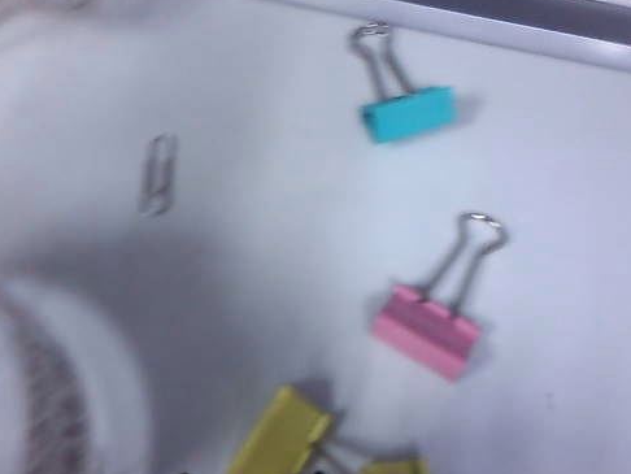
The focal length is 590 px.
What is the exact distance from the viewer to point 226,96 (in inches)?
7.87

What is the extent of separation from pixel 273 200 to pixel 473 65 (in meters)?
0.083

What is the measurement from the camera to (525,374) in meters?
0.158

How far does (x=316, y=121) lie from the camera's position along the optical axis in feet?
0.639

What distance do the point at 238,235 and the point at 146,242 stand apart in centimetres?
2.8

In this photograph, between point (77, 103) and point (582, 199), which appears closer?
point (582, 199)

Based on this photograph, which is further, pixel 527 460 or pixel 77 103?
pixel 77 103

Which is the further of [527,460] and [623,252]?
[623,252]

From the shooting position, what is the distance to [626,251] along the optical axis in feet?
0.565

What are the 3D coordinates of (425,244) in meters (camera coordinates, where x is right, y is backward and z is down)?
(0.033, -0.175, 0.002)

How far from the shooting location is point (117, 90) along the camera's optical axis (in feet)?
0.663

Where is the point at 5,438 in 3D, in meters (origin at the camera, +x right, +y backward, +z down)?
(-0.058, -0.110, 0.038)

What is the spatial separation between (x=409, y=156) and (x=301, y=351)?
7.1cm

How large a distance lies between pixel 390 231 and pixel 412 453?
0.207 ft

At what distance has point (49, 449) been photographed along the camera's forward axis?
123 millimetres

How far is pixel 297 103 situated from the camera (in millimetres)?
198

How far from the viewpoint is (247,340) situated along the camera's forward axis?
0.165 metres
